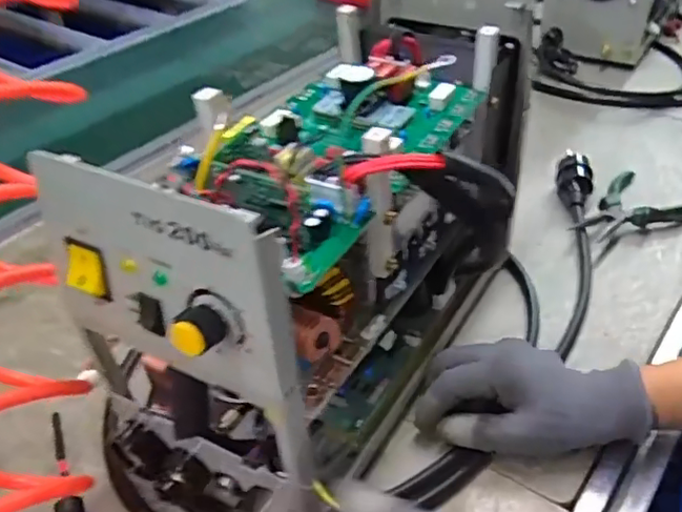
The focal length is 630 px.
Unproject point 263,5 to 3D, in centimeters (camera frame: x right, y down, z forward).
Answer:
(-14.4, -47.1, 124.5)

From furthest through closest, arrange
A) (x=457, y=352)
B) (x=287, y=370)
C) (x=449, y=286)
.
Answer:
(x=449, y=286) > (x=457, y=352) > (x=287, y=370)

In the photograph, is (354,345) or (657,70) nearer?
(354,345)

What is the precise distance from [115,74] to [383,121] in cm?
86.1

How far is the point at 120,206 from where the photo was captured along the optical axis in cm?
28.7

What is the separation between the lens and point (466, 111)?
43.3 centimetres

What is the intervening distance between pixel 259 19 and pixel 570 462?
104.2 cm

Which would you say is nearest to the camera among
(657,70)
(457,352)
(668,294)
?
(457,352)

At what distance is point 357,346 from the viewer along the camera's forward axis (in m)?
0.39

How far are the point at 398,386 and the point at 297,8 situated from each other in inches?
38.05

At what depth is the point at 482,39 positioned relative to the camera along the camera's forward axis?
1.414 feet

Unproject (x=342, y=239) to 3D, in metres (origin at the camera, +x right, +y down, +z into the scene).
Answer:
(0.001, -0.008, 0.332)

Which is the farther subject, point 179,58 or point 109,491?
point 179,58

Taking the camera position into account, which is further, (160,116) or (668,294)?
(160,116)

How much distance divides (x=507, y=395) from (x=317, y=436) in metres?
0.13

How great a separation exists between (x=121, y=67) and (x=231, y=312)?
987 millimetres

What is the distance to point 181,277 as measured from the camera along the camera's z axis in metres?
0.29

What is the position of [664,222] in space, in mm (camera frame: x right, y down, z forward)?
(328, -33, 615)

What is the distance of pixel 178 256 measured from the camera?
282 millimetres

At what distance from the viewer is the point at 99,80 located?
113.2 cm

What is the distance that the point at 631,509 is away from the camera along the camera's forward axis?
1.281 feet

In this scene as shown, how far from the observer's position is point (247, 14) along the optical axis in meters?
1.23

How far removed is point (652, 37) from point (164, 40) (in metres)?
0.81
